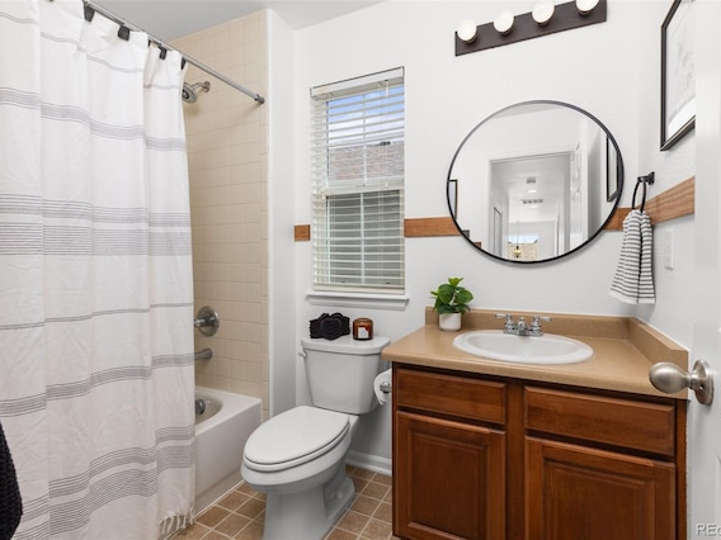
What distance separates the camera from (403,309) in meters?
1.93

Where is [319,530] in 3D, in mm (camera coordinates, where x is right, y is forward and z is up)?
(-163, 1517, -1049)

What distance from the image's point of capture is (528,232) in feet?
5.46

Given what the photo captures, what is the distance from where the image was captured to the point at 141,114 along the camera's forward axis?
1459 millimetres

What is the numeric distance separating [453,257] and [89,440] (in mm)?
1584

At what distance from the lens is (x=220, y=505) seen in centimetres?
176

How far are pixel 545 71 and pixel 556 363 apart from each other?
4.14 ft

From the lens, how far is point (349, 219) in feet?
7.02

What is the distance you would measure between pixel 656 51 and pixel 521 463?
1.48m

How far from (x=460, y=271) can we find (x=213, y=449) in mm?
1423

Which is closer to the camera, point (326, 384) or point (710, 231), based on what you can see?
point (710, 231)

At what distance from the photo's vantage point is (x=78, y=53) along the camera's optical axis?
1272mm

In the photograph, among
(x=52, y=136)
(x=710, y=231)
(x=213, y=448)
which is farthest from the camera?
(x=213, y=448)

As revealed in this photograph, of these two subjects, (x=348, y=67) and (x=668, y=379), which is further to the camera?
(x=348, y=67)

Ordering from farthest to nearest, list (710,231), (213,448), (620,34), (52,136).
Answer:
(213,448) > (620,34) > (52,136) > (710,231)

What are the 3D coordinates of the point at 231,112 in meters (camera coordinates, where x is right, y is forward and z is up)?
(-0.71, 2.11, 0.88)

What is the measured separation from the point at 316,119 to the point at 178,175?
91 cm

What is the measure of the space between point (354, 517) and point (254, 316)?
42.6 inches

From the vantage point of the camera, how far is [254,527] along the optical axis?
1592 mm

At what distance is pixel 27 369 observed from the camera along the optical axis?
3.62 ft

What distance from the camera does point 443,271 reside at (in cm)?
183

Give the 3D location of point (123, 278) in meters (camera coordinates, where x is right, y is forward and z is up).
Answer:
(-0.86, 1.40, -0.03)

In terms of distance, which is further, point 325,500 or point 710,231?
point 325,500
